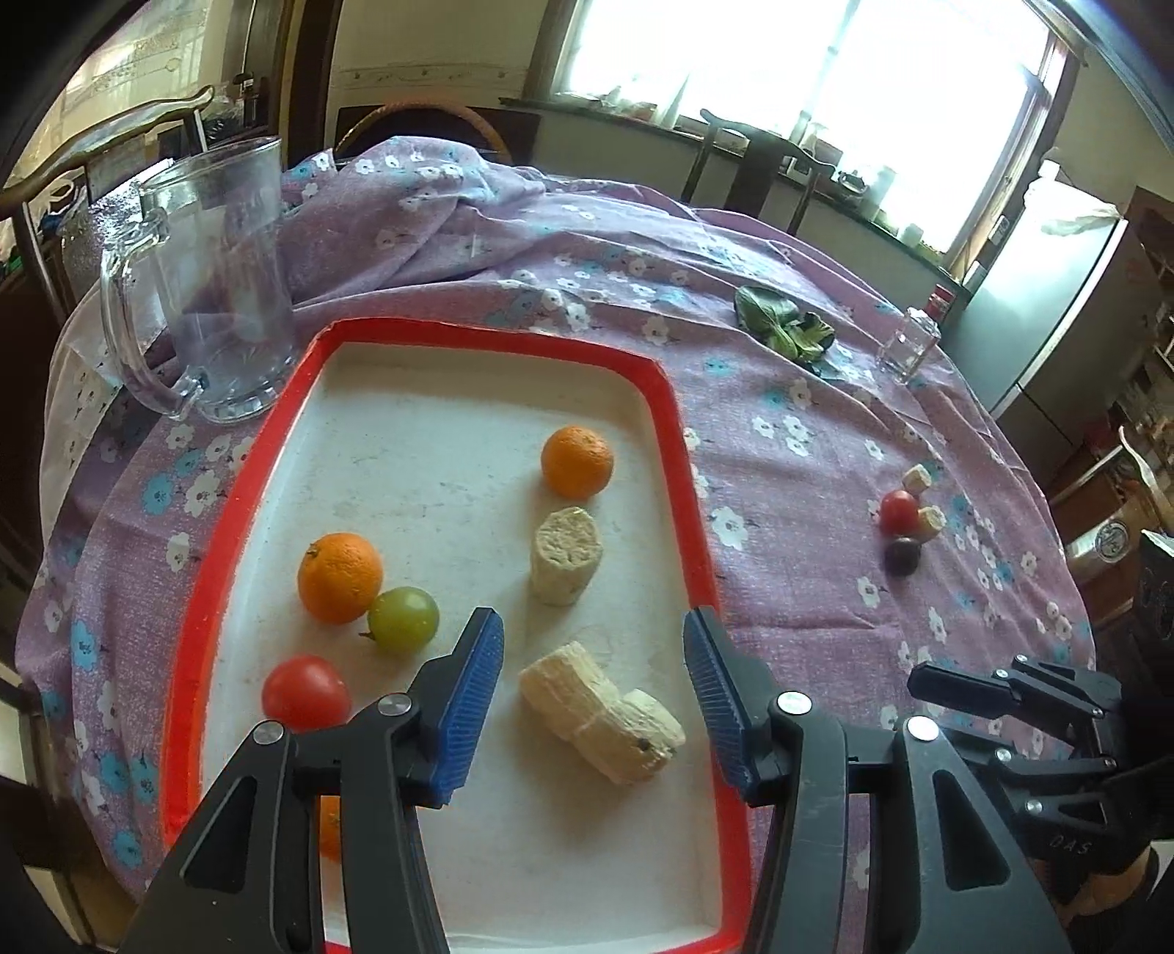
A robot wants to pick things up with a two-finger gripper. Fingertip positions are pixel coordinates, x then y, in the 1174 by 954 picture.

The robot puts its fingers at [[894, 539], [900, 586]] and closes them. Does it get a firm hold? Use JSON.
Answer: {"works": true}

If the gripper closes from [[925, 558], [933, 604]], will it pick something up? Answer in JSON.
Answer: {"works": false, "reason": "misses"}

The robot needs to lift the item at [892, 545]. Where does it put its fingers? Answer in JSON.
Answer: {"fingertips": [[864, 550], [926, 572]]}

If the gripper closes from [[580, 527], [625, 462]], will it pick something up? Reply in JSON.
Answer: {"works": false, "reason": "slips"}

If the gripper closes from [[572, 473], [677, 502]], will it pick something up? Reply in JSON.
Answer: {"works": false, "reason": "finger_hits_object"}

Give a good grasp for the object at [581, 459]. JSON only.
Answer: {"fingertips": [[518, 459], [626, 495]]}

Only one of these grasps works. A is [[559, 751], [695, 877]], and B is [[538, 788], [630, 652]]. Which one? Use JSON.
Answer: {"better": "B", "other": "finger_hits_object"}

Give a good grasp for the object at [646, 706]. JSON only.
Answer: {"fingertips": [[544, 765], [632, 671]]}

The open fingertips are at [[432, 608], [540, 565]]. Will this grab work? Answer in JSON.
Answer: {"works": false, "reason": "finger_hits_object"}

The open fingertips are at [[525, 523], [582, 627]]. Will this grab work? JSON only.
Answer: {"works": true}

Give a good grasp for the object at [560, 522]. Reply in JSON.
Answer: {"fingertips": [[503, 550], [610, 594]]}

